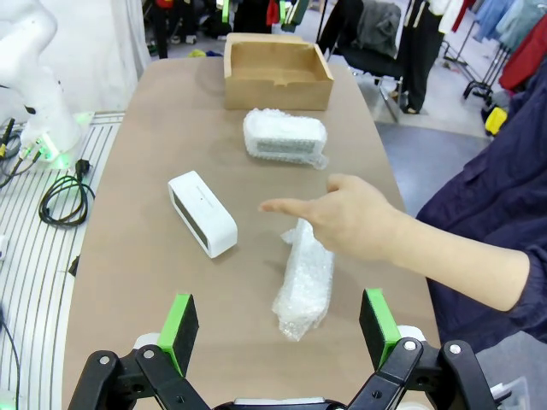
whats closer to the camera the surface at (489, 135) or the surface at (44, 379)
Answer in a sentence.
That would be the surface at (44, 379).
whats closer to the camera the surface at (506, 69) or the surface at (199, 156)
Answer in a sentence.
That would be the surface at (199, 156).
whats closer to the camera the surface at (267, 100) or the surface at (421, 292)
Answer in a sentence.
That would be the surface at (421, 292).
How far away does the surface at (32, 272) sit from the point where this was shot? Tell me briefly.
Around 553 mm.
Now find how far the surface at (421, 292) is from the surface at (489, 135). Tell me briefly.
About 2685 mm.
Please determine how far apart the surface at (267, 100) and the surface at (44, 379) are. Tell me briefly.
About 775 mm.
